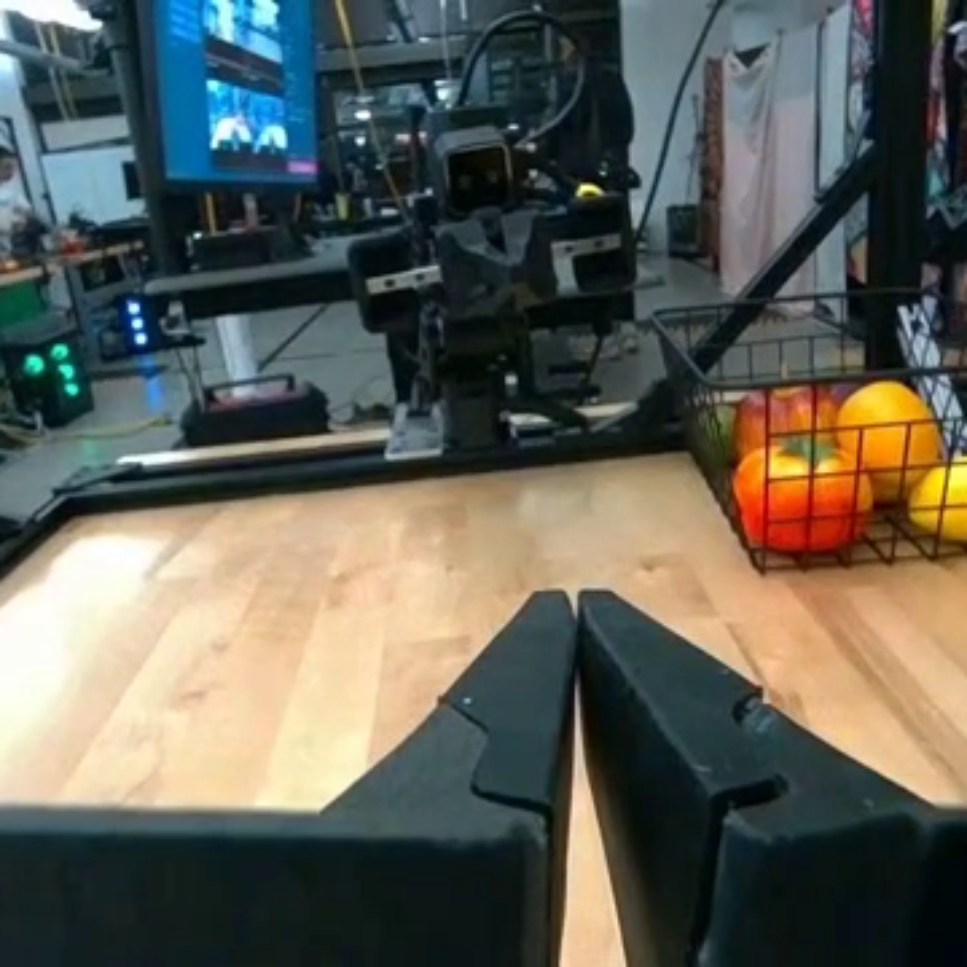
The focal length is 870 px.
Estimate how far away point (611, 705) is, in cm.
9.1
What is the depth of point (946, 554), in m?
0.527
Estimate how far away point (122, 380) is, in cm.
557.8
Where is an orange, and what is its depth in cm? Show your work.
Pixel: (887, 428)
Edges: (857, 391), (920, 478)
Apparent span = √((920 - 857)² + (478 - 391)²) = 107 px
True span ≈ 6.8 cm
Depth = focal length · true span / apparent span = 870 · 6.8 / 107 = 55.3 cm
